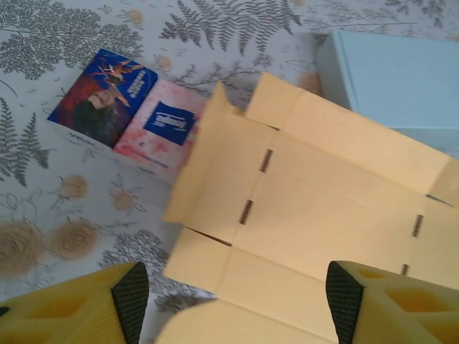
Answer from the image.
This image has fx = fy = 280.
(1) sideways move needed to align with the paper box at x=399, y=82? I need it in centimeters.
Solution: Around 15.1 cm to the right.
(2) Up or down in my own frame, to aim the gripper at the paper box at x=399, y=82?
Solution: You'd move up.
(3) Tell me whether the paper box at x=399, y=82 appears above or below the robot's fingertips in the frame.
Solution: In the frame, the paper box at x=399, y=82 is above the robot's fingertips.
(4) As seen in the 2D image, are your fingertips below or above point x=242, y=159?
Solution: In the 2D image, the fingertips are below point x=242, y=159.
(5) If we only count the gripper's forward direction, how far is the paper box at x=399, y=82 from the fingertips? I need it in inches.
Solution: Around 7.7 in to go.
